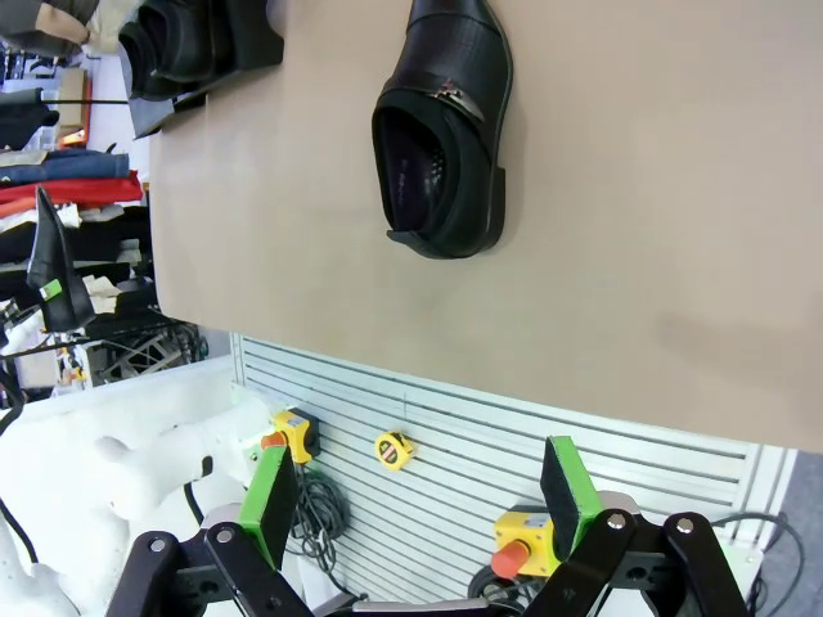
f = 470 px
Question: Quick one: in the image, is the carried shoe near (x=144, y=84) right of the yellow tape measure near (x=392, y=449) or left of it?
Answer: left

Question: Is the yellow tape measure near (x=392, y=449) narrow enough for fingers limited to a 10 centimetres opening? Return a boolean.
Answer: True

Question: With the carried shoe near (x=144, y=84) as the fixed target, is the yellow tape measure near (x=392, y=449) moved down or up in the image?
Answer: up

